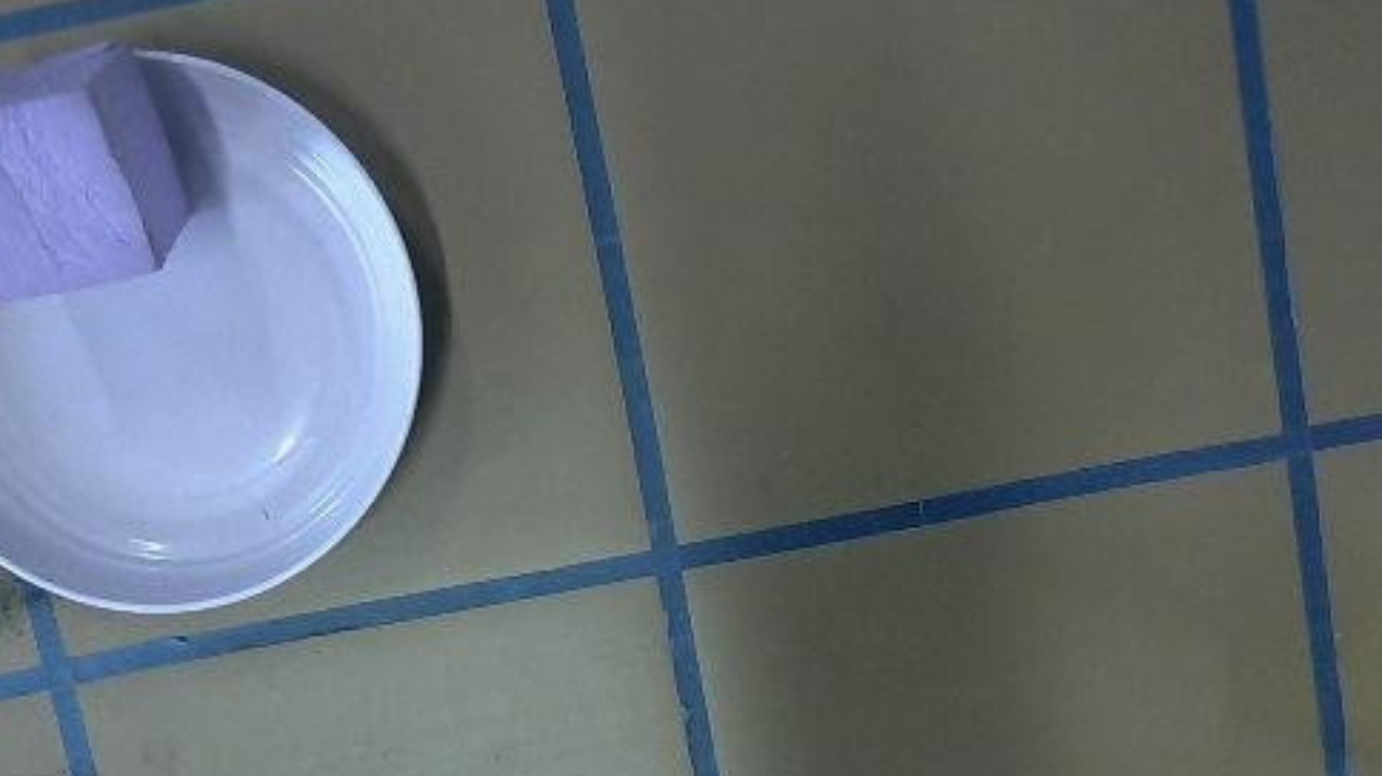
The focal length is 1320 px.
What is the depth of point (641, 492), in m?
0.501
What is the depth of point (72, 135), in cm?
41.4
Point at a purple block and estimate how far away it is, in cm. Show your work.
Pixel: (52, 161)
Edge pixels: (17, 69), (91, 284)
Apparent size = sqrt((91 - 17)^2 + (284 - 69)^2) = 227 px
Real size: about 7.3 cm
Depth = focal length * real size / apparent size = 1320 * 7.3 / 227 = 42.4 cm
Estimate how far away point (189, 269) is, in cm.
49.1
